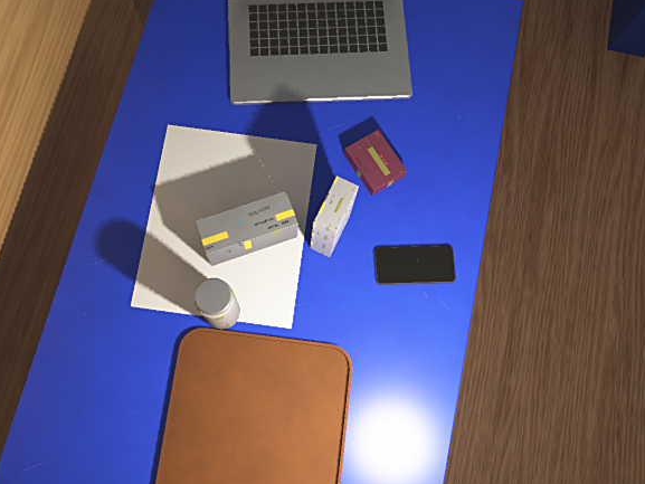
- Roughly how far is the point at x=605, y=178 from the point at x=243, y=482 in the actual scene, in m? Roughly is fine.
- Straight line: 1.56 m.
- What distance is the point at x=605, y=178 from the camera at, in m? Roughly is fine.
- Depth: 2.07 m.
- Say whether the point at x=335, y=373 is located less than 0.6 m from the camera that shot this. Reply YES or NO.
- NO
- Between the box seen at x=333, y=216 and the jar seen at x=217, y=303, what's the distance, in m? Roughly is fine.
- That's roughly 0.22 m.
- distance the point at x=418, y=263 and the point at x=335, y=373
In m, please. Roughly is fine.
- Close to 0.24 m.
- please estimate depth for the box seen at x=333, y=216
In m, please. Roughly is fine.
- About 1.00 m.
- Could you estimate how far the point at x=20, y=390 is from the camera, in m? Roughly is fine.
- Around 1.48 m.
